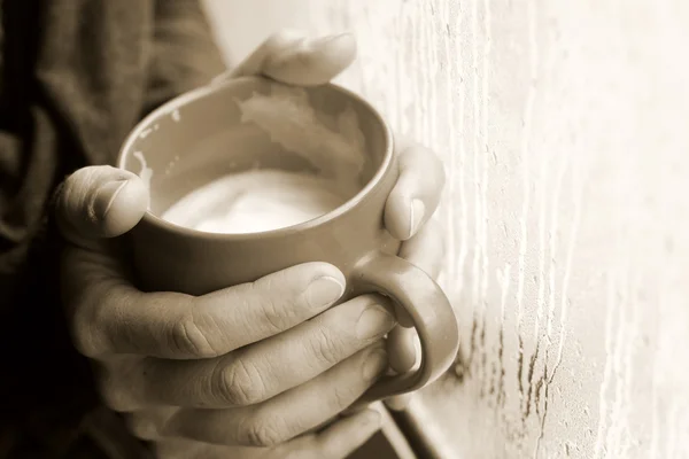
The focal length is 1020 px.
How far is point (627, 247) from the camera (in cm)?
27.5
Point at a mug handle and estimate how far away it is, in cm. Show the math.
Position in the image: (422, 316)
Edges: (394, 255), (427, 383)
Apparent size = √((427 − 394)² + (383 − 255)²) = 132 px
Actual size ≈ 4.2 cm
Distance = focal length × actual size / apparent size = 1020 × 4.2 / 132 = 32.5 cm
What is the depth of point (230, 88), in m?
0.380
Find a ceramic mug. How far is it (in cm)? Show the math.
Position in the image: (327, 238)
Edges: (134, 130), (456, 323)
Apparent size = √((456 − 134)² + (323 − 130)²) = 375 px
Actual size ≈ 12.2 cm
Distance = focal length × actual size / apparent size = 1020 × 12.2 / 375 = 33.2 cm
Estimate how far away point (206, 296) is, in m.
0.331
